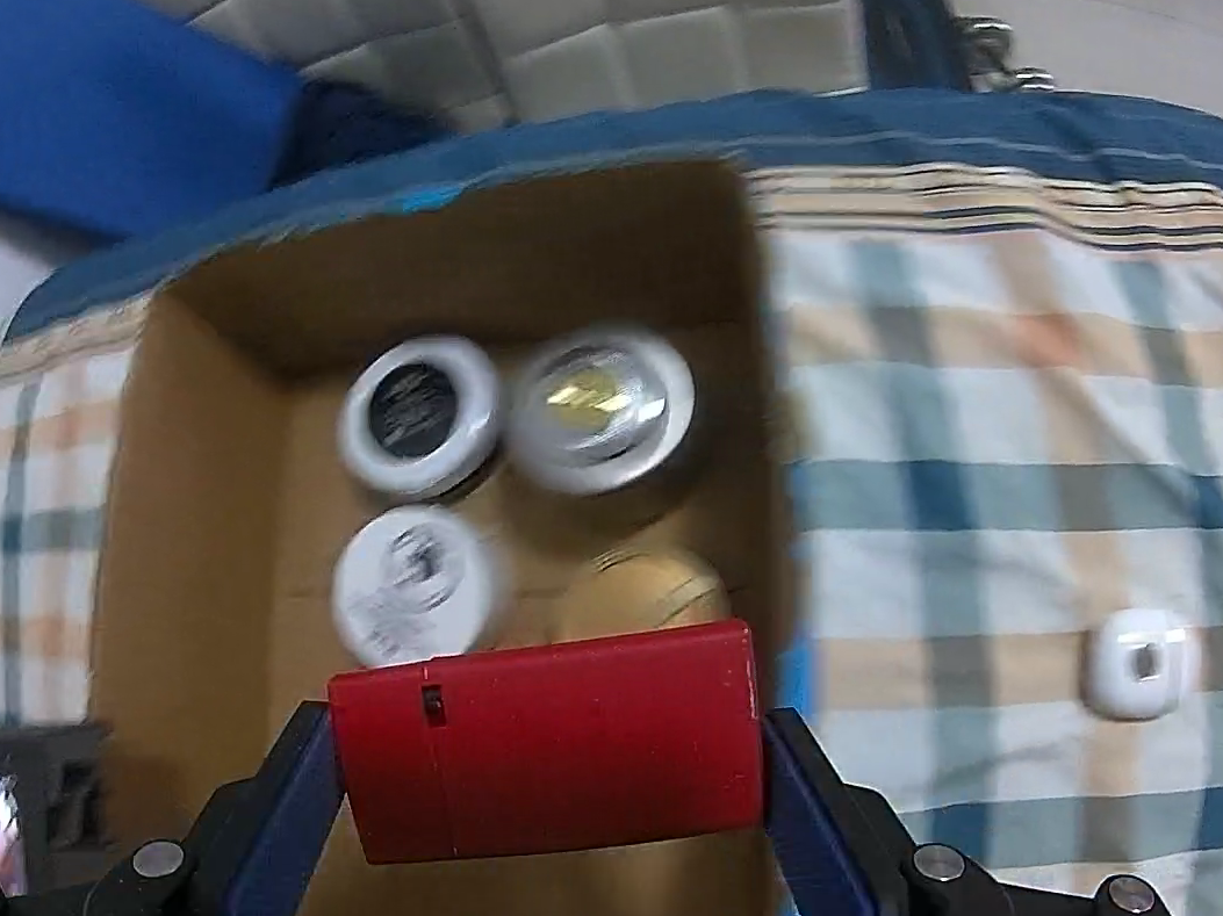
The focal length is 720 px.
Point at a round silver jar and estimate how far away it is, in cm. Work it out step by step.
Pixel: (599, 415)
Opposite edges: (510, 410), (695, 410)
Size in the image = 695 - 510 = 185 px
True size ~ 6.9 cm
Distance = focal length * true size / size in the image = 720 * 6.9 / 185 = 26.9 cm
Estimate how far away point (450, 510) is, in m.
0.328
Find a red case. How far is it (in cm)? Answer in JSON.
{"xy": [612, 738], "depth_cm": 10.5}
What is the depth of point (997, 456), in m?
0.263
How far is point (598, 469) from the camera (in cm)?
25.4
